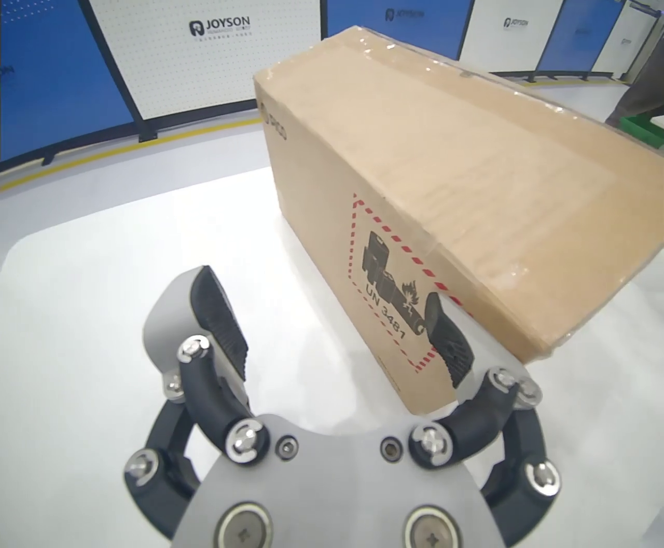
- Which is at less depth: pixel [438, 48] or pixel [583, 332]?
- Pixel [583, 332]
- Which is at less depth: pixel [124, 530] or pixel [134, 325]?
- Pixel [124, 530]
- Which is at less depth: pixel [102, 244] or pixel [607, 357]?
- Pixel [607, 357]
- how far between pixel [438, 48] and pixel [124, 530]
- 336.4 cm
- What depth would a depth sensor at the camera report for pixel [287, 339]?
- 25.0 cm
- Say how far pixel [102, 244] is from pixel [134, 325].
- 15.4 cm
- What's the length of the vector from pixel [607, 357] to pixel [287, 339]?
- 33.4 cm
